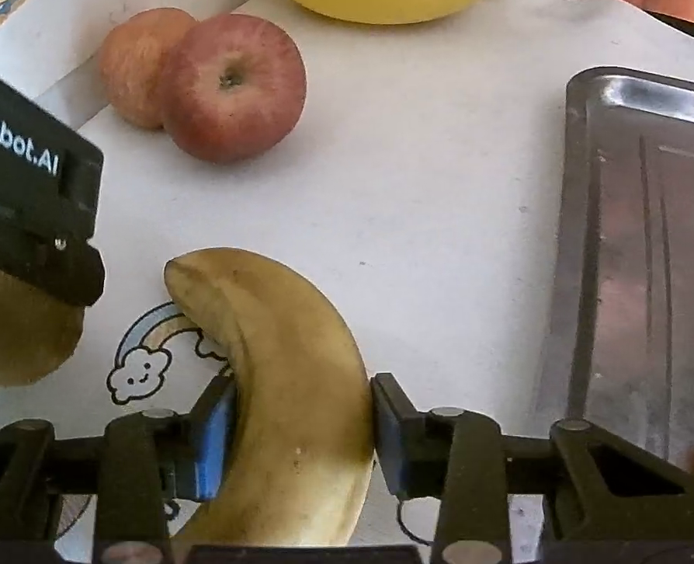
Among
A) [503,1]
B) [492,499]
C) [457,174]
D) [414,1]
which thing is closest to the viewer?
[492,499]

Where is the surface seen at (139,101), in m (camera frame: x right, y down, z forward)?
(-0.105, -0.091, 0.272)

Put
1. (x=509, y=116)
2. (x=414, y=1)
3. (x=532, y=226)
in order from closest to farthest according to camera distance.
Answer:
(x=532, y=226)
(x=509, y=116)
(x=414, y=1)

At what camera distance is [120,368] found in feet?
0.66

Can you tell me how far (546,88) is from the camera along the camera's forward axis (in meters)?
0.32

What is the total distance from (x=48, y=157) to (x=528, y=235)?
0.659ft

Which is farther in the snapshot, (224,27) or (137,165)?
(137,165)

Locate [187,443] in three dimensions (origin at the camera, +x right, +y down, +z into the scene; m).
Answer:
(-0.028, 0.029, 0.097)

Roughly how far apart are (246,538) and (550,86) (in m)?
0.31

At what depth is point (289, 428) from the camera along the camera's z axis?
12.0 cm

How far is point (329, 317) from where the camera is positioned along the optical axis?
148mm

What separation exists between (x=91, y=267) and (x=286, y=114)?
4.88 inches

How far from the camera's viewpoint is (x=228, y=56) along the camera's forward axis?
23.6 cm

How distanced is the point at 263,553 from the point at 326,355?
79 mm

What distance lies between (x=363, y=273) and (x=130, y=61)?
0.531 feet

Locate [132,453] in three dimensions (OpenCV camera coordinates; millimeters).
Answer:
(-31, 25, 78)

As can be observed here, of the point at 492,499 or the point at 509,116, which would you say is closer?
the point at 492,499

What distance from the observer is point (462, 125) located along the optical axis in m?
0.30

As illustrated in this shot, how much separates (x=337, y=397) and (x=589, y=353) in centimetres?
11.7

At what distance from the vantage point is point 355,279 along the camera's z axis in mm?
229

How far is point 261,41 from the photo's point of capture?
23.7 centimetres

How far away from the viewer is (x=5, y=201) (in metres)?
0.09

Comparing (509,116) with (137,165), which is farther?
(509,116)
